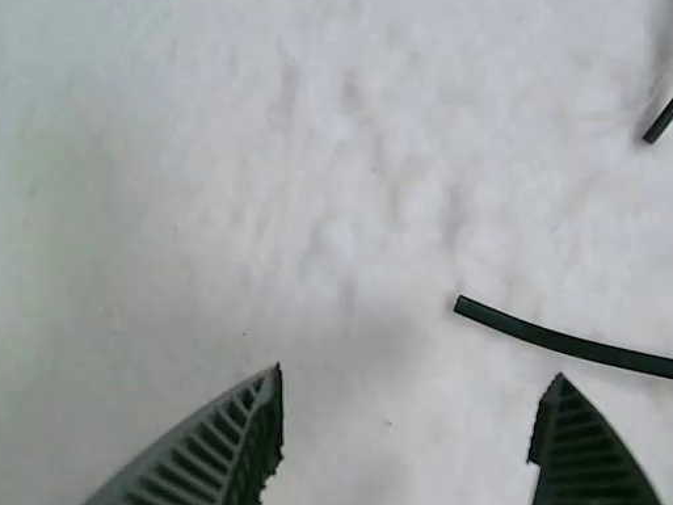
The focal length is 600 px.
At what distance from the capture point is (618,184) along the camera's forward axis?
0.158 metres

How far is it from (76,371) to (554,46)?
15.6 centimetres

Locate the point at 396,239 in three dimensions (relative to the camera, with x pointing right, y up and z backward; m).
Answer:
(0.016, 0.003, -0.159)

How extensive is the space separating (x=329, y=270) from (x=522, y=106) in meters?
0.067

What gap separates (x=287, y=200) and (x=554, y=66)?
7.9cm

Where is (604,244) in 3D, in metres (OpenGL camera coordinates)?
(0.067, 0.002, -0.155)

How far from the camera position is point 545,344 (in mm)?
150

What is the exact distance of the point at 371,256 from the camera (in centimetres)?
15.9

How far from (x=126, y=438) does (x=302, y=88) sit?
4.22 inches

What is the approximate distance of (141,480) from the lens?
0.085 meters

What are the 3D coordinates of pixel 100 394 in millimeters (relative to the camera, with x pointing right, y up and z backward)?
(-64, -38, -157)

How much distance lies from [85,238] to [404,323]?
92mm

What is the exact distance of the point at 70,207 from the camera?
0.554 ft

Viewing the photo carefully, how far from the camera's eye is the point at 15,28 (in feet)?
0.595

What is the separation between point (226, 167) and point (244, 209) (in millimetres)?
14

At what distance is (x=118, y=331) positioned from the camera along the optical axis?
0.527ft

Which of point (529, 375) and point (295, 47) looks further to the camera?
point (295, 47)

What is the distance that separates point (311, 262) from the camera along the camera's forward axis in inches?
6.30

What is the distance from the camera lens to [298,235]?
0.162 metres
